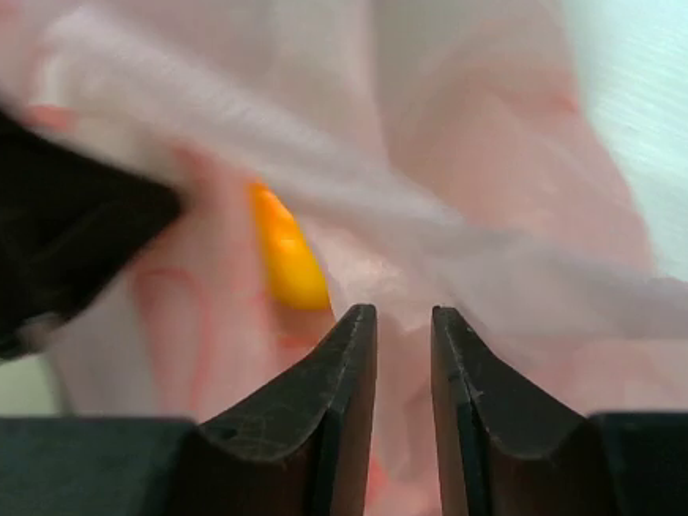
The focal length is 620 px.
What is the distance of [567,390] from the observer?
8.86 inches

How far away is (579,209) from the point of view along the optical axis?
0.238 meters

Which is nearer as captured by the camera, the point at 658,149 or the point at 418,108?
the point at 658,149

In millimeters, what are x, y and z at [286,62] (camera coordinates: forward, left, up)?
(290, 27, 91)

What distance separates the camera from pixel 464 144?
0.261 m

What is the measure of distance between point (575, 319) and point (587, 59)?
4.37 inches

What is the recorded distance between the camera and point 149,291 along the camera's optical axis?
284 millimetres

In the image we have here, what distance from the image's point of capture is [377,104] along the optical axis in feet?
0.903

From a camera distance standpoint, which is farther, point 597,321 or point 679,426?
point 597,321

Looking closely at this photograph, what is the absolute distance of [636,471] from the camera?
0.099 ft

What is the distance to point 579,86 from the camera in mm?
250

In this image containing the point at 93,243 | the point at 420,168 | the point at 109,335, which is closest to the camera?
the point at 93,243

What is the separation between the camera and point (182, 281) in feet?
0.903

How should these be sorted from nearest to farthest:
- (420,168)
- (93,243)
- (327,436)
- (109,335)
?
(327,436), (93,243), (420,168), (109,335)

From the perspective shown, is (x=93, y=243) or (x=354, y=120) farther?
(x=354, y=120)

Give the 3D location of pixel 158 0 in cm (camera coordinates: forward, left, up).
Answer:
(33.2, 9.8, 13.6)

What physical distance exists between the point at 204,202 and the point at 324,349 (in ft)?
0.565

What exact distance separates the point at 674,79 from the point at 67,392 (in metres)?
0.295

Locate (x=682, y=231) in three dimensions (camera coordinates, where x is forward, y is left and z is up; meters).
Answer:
(0.225, -0.129, 0.010)

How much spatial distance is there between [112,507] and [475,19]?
27.0 cm

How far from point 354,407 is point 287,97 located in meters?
0.210

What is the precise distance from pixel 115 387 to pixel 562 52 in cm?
24.7

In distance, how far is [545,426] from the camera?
0.073m
